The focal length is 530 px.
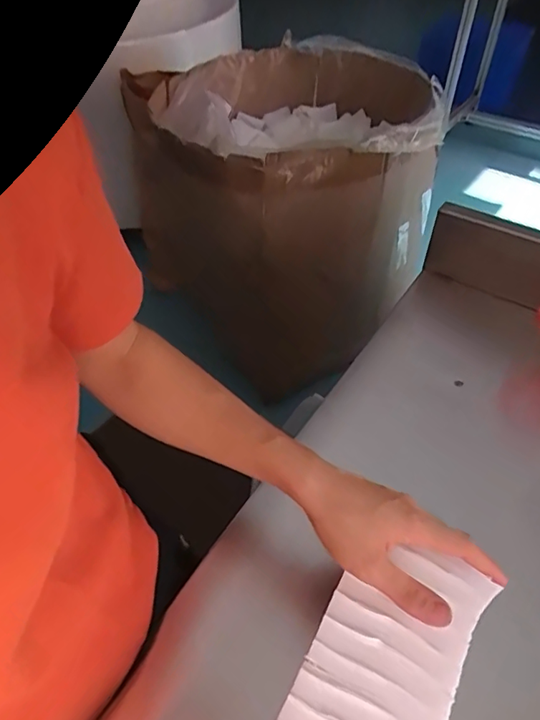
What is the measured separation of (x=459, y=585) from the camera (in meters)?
0.389

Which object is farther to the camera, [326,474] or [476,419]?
[476,419]

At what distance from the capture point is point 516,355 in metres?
0.679

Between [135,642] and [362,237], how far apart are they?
1.229 metres

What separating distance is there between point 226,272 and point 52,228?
3.674 ft

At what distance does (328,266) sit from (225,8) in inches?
58.88

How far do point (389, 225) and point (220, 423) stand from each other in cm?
115.0

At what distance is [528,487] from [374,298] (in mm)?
1028

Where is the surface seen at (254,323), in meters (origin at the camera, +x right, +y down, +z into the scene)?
(-0.041, -0.097, 1.419)

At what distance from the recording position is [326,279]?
144.4 cm

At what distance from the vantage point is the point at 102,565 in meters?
0.367

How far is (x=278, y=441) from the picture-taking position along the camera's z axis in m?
0.419

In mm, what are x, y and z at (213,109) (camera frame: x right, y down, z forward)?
(-134, -588, 1236)

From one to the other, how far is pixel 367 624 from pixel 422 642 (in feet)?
0.128

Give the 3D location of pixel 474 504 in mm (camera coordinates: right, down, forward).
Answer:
(230, 163, 592)

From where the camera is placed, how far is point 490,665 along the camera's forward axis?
470 mm

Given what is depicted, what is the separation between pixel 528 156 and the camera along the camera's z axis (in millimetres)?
2520

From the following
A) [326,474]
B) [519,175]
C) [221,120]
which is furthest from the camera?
[519,175]

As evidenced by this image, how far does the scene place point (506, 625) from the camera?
497 millimetres

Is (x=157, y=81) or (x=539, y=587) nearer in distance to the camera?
(x=539, y=587)

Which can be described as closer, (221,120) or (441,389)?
(441,389)

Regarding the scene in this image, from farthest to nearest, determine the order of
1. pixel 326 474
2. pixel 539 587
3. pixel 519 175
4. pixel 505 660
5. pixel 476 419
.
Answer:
1. pixel 519 175
2. pixel 476 419
3. pixel 539 587
4. pixel 505 660
5. pixel 326 474

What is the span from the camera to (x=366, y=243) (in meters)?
1.487
